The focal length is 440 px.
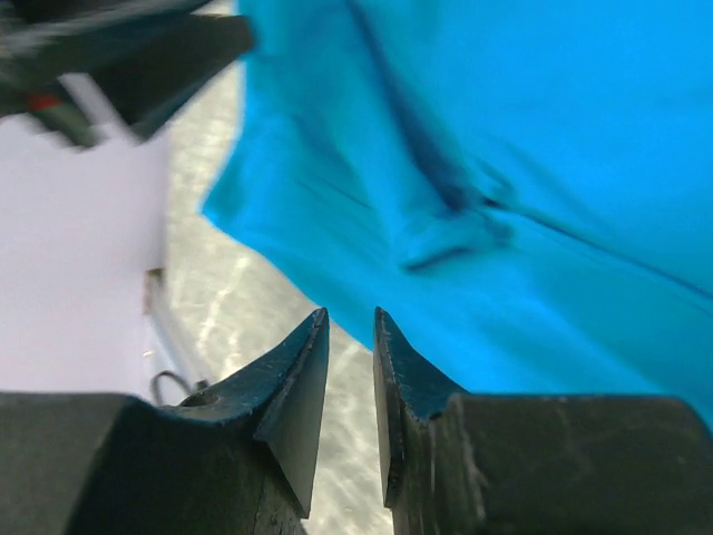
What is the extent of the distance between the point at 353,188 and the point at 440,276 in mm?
74

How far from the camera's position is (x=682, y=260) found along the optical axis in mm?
135

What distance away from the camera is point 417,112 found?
20.2 centimetres

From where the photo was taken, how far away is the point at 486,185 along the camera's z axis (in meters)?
0.18

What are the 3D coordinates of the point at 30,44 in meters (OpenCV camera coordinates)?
(-0.100, -0.066, 0.130)

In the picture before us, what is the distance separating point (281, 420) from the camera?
3.31 inches

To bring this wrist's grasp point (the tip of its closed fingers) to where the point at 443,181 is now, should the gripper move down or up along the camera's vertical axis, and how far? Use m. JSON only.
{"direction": "up", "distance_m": 0.056}

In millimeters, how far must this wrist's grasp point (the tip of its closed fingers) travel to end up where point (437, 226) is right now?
68

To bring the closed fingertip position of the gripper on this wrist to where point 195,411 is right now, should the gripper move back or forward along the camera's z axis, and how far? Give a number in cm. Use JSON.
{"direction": "back", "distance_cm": 8.5}

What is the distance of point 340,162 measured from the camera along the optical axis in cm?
24.8

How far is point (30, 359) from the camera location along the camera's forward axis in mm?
567

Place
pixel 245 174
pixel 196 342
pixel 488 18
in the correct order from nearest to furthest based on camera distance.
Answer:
pixel 488 18 < pixel 245 174 < pixel 196 342

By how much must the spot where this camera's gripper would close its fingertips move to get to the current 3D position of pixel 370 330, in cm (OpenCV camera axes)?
(0.8, 1.9, 10.2)

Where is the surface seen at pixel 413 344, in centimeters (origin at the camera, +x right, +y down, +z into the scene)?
(2.5, 4.2, 23.0)

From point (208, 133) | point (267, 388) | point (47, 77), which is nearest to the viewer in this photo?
point (267, 388)

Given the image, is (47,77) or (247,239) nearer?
(47,77)

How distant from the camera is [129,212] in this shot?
0.54 metres

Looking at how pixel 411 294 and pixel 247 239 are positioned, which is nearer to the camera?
pixel 411 294

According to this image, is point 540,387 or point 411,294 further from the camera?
point 411,294

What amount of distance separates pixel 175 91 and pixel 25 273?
0.44 m

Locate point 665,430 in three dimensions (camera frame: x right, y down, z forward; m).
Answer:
(0.022, 0.012, 0.032)

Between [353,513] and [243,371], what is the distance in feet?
0.88

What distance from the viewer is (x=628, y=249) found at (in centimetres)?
14.6

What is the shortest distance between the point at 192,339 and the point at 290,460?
0.46m

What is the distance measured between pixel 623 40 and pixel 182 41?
7.12 inches

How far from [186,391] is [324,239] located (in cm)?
36.4

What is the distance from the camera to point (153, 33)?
0.15 meters
